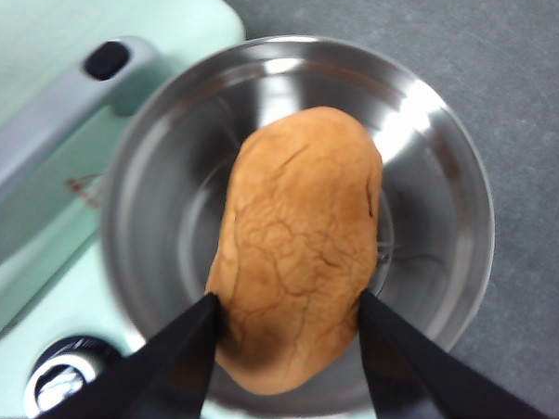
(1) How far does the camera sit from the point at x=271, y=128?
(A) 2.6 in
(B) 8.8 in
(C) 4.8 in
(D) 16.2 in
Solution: C
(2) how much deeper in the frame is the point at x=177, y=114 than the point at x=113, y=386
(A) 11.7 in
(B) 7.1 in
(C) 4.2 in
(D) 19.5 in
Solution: C
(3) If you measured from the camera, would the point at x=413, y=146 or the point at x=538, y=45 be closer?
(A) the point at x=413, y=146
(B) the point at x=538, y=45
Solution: A
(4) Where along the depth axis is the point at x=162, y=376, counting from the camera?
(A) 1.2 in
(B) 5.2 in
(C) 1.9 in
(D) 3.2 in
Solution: D
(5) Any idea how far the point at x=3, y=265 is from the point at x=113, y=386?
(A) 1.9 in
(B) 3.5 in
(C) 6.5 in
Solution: C
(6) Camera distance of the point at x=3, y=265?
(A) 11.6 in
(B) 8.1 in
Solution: B
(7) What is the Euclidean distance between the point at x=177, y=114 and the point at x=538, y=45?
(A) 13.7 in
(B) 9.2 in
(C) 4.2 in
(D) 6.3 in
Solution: A
